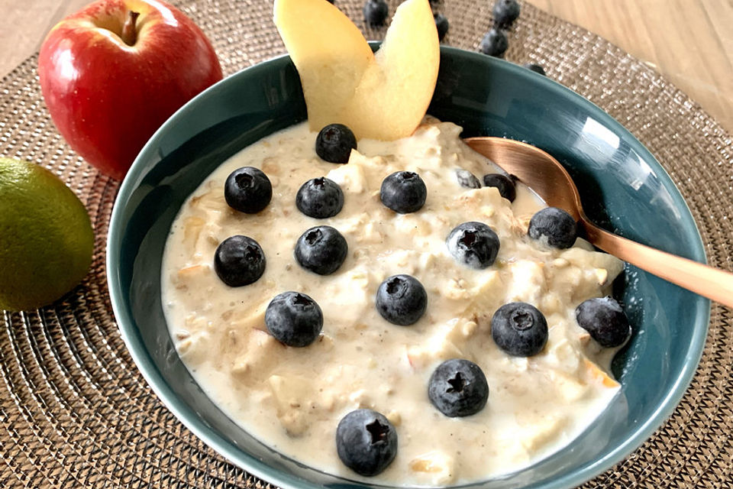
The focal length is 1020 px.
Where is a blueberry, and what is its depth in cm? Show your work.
Pixel: (366, 442)
Endpoints: (353, 411), (379, 473)
Apparent size = √((379 − 353)² + (473 − 411)²) = 67 px
Physical size ≈ 1.6 cm
Distance from the camera = focal length × physical size ÷ apparent size = 1020 × 1.6 ÷ 67 = 24.4 cm
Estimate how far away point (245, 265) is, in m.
0.274
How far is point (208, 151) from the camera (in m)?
0.309
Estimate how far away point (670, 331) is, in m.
0.273
